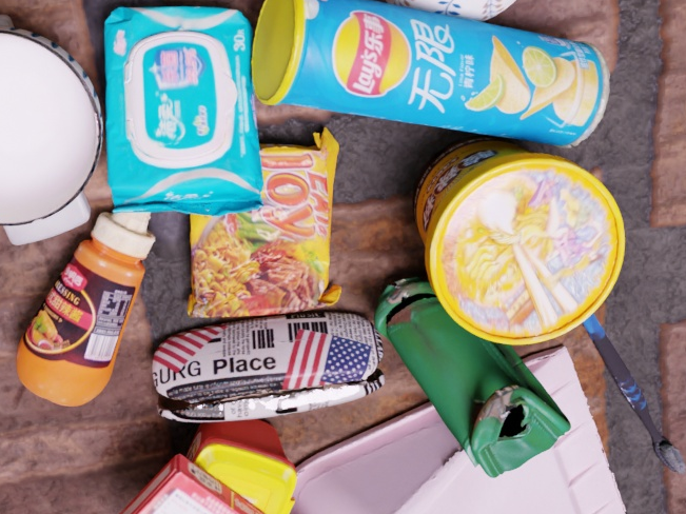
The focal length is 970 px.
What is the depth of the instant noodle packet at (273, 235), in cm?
65.4
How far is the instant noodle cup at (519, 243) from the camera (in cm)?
62.6
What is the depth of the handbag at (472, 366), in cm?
64.3
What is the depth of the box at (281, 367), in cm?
67.6
